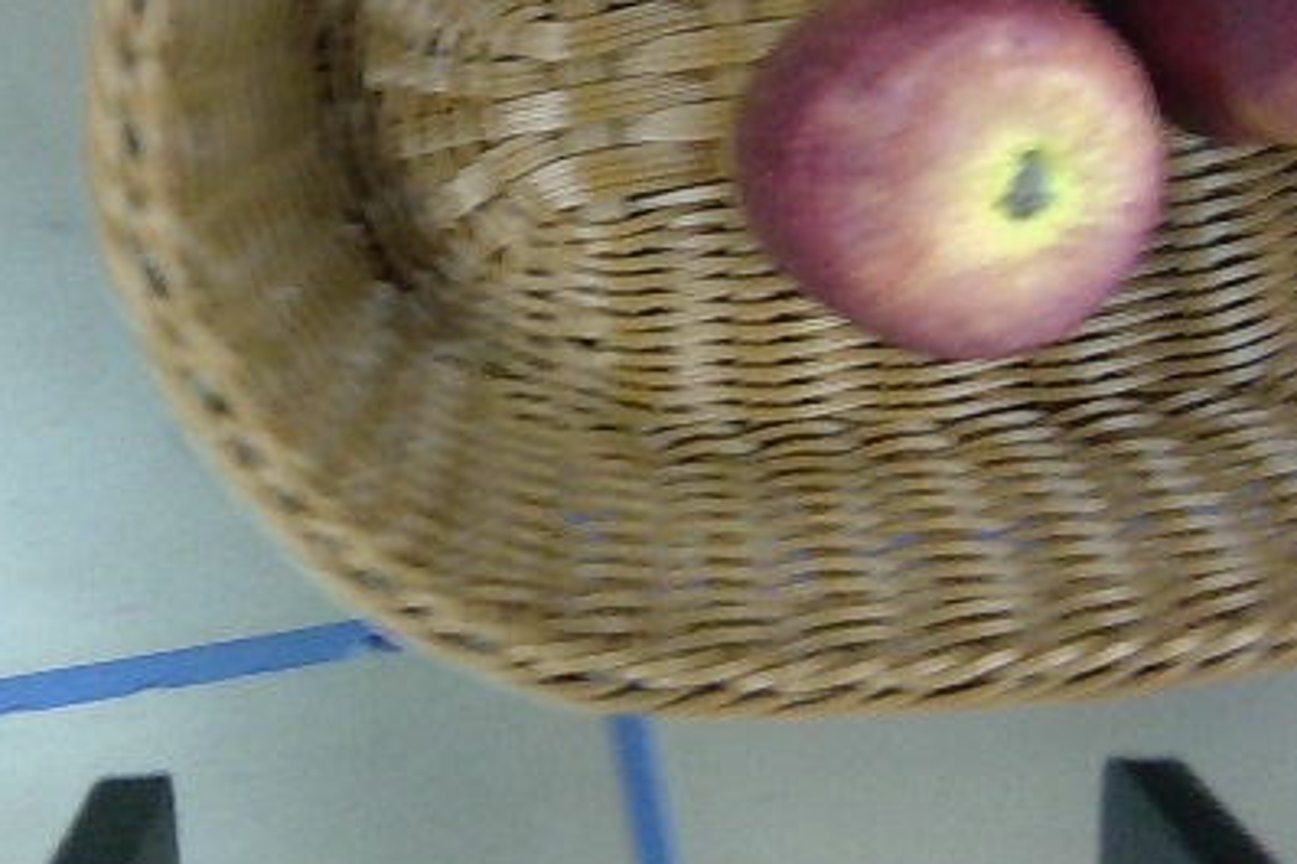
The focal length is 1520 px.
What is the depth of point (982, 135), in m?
0.27
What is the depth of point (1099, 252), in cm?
27.6
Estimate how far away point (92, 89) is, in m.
0.28
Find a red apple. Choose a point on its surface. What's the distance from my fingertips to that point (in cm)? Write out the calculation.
Where the fingertips would meet: pixel (629, 800), depth ≈ 16.0 cm
Red apple: pixel (949, 132), depth ≈ 27.1 cm
Ahead = object depth − fingertip depth = 27.1 − 16.0 = 11.1 cm
Right of the fingertips ≈ 6.5 cm
Down from the fingertips ≈ -8.0 cm
Straight-line distance = √(ahead² + right² + down²) = √(11.1² + 6.5² + (-8.0)²) = 15.1 cm
